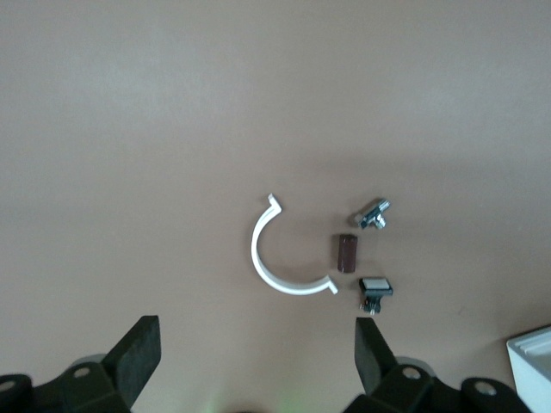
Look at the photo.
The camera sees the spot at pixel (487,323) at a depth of 61.8 centimeters.
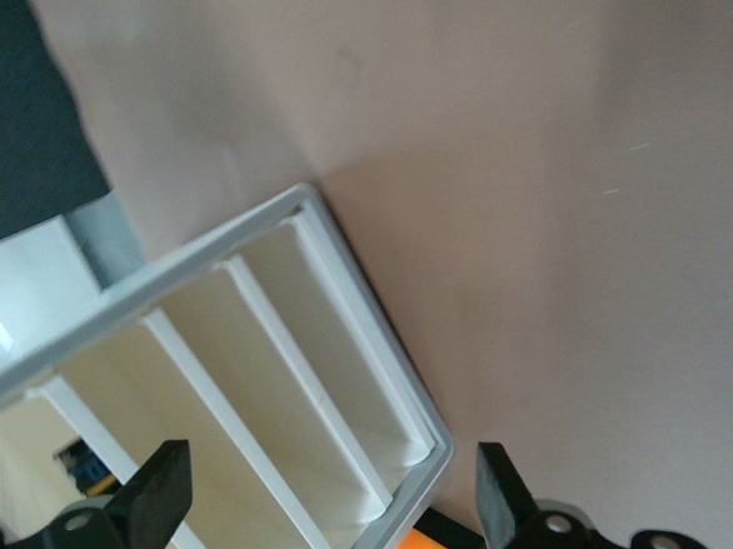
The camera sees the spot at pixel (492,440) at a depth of 41.4 centimeters.
